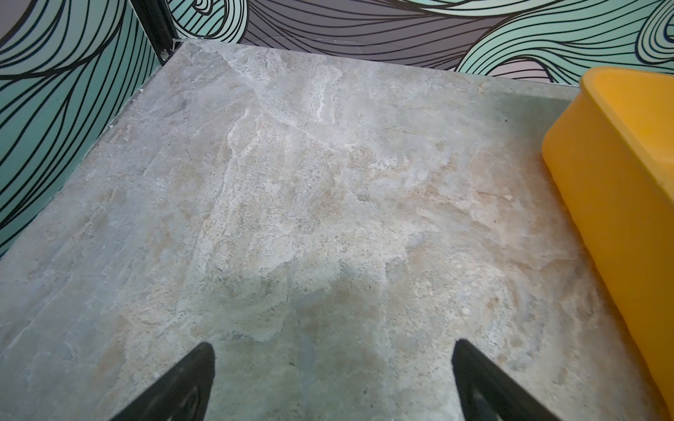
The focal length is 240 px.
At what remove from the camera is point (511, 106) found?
0.30 m

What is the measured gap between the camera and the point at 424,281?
0.566 feet

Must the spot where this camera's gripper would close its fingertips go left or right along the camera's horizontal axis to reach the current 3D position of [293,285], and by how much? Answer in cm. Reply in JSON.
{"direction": "left", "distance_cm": 2.7}

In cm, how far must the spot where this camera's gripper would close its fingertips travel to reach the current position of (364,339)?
6.3

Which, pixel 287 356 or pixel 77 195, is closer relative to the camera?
pixel 287 356

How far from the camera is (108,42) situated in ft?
0.93

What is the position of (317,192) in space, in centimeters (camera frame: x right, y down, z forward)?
(-1.3, -1.9, 20.8)

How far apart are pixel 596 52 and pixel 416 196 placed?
40.3 centimetres

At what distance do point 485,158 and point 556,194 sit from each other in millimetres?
70

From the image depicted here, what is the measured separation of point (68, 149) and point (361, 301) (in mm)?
334

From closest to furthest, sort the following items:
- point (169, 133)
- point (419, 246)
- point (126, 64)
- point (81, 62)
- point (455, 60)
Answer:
point (419, 246)
point (169, 133)
point (81, 62)
point (126, 64)
point (455, 60)

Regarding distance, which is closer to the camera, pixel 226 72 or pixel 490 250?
pixel 490 250

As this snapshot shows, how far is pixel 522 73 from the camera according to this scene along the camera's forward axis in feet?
1.23

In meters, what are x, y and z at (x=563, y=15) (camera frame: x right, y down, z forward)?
(0.315, -0.255, 0.321)

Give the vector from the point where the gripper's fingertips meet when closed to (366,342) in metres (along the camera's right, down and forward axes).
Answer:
(0.021, 0.025, 0.054)

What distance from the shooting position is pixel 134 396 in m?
0.13

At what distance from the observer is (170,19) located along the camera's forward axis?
1.127 ft

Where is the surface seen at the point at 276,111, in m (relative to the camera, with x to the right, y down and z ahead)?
(-0.063, -0.108, 0.262)

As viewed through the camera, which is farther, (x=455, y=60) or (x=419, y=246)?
(x=455, y=60)

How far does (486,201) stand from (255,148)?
221 millimetres

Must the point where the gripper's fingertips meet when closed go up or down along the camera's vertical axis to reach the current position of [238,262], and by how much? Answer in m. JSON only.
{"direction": "up", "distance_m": 0.019}

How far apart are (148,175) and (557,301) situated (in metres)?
0.34

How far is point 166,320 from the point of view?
0.15 meters

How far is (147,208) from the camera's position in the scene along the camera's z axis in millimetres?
188

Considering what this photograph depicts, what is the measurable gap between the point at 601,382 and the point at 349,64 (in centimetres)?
37.1

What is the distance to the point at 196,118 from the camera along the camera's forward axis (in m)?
0.25

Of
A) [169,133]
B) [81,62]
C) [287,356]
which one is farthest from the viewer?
[81,62]
